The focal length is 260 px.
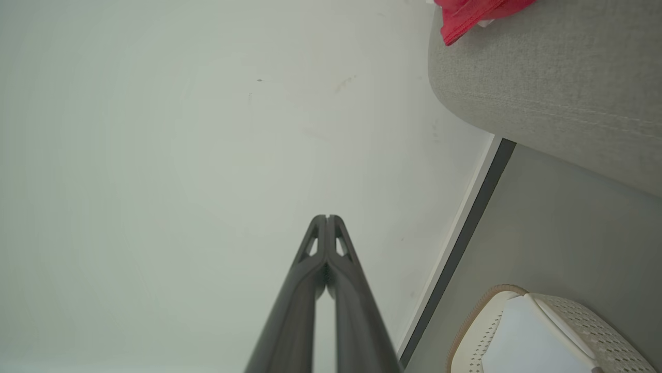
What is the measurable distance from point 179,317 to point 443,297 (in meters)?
0.81

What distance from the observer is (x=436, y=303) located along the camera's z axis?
78.7cm

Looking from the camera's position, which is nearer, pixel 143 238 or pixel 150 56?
pixel 150 56

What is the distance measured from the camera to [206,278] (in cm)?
69.3

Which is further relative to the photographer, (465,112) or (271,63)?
(271,63)

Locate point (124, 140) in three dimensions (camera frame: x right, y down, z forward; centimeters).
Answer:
(-42.8, -14.0, 51.8)

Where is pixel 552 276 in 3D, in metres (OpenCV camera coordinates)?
(0.435, 0.135, 0.469)

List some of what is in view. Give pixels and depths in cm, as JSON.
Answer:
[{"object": "clothing", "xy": [473, 15], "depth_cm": 20.1}]

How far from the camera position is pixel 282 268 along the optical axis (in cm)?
69.0

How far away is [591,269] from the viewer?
1.313 ft

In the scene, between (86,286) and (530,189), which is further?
(86,286)

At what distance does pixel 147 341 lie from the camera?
30.93 inches

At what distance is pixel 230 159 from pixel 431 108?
45.0 centimetres

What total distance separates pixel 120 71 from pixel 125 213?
0.32 meters

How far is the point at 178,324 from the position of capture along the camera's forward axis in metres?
0.76

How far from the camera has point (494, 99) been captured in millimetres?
246

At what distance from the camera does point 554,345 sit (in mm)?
368

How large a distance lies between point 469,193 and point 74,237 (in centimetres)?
99.8
